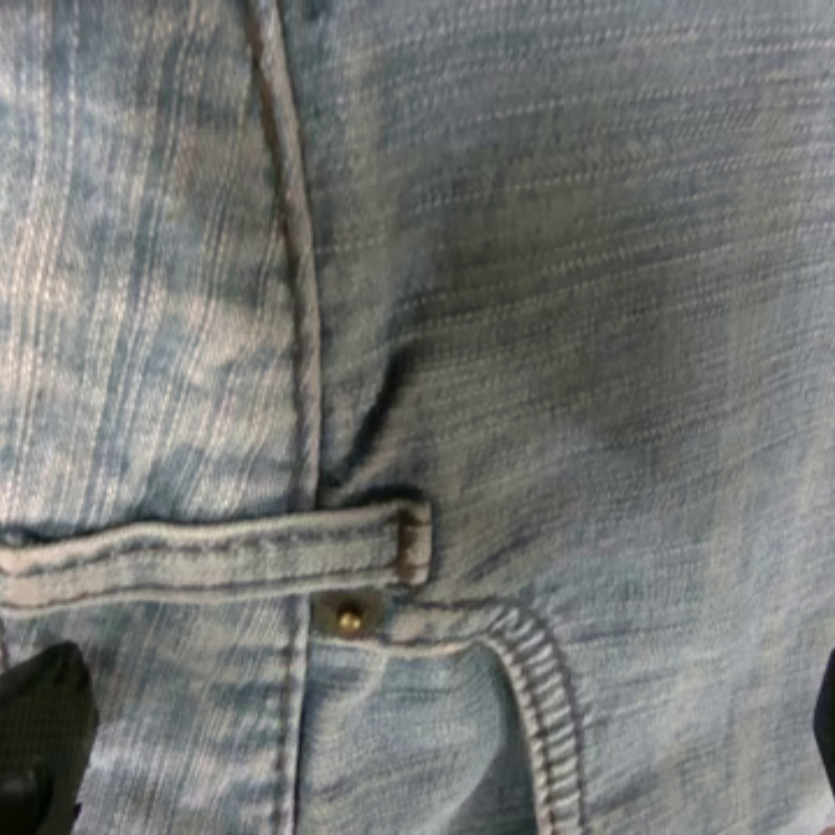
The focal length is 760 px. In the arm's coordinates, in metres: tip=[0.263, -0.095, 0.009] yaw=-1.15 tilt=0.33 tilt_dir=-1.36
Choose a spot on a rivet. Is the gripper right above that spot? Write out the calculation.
Rivet: at (346, 618)
Spot straight below the gripper: (408, 576)
Gap right in the image ≈ -0.010 m
Gap up in the image ≈ -0.006 m
Image right, in the arm's axes = (cos(yaw), sin(yaw)) = (cos(-1.15), sin(-1.15)) = (0.408, -0.913)
Image up, in the arm's axes = (-sin(yaw), cos(yaw)) = (0.913, 0.408)
Move = gap right × image right + gap up × image up = -0.010 × (0.408, -0.913) + (-0.006) × (0.913, 0.408) = (-0.010, 0.007) m
Target = tip + move = (0.263, -0.095) + (-0.010, 0.007) = (0.253, -0.088) m
Length of the move = √((-0.010)² + 0.007²) = 0.012 m
Lined up (within 0.02 m)? 0.012 < 0.02, so yes
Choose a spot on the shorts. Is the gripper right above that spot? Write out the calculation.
Shorts: at (648, 349)
Spot straight below the gripper: (408, 576)
Gap right in the image ≈ 0.035 m
Gap up in the image ≈ 0.032 m
Image right, in the arm's axes = (cos(yaw), sin(yaw)) = (cos(-1.15), sin(-1.15)) = (0.408, -0.913)
Image up, in the arm's axes = (-sin(yaw), cos(yaw)) = (0.913, 0.408)
Move = gap right × image right + gap up × image up = 0.035 × (0.408, -0.913) + 0.032 × (0.913, 0.408) = (0.043, -0.019) m
Target = tip + move = (0.263, -0.095) + (0.043, -0.019) = (0.306, -0.114) m
Length of the move = √(0.043² + (-0.019)²) = 0.047 m
Lined up (within 0.02 m)? 0.047 ≥ 0.02, so no
